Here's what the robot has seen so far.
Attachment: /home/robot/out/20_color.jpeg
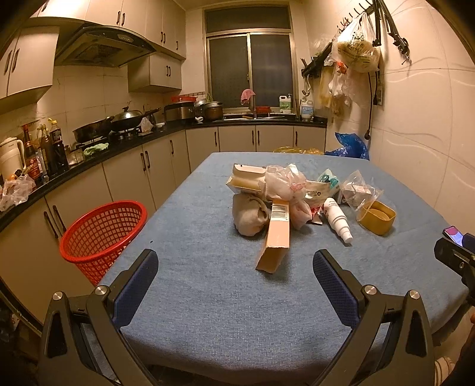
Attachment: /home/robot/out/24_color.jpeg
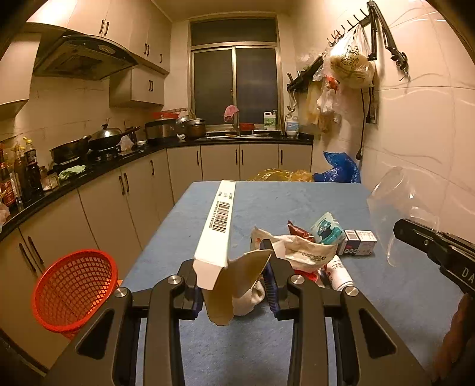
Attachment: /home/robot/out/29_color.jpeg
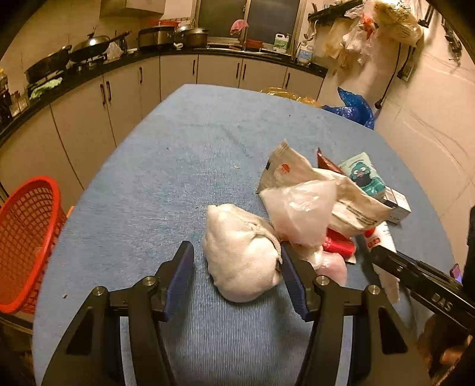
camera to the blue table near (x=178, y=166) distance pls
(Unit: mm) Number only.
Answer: 200
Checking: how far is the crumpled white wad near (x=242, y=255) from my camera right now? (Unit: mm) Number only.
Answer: 100
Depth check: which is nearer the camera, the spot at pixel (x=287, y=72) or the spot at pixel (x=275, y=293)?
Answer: spot at pixel (x=275, y=293)
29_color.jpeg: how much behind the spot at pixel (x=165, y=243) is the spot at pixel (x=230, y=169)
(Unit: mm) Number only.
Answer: 72
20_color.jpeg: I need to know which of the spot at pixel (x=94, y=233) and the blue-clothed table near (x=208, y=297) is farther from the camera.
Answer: spot at pixel (x=94, y=233)
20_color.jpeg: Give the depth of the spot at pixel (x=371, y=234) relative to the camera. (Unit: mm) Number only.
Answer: 236
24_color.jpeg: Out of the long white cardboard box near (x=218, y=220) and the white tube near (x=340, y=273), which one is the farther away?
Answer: white tube
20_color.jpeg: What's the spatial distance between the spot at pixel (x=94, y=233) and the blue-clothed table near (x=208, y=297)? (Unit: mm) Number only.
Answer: 345
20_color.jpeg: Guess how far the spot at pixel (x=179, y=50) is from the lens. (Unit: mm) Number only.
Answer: 1551
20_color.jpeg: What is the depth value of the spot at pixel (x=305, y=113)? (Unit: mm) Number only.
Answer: 1757
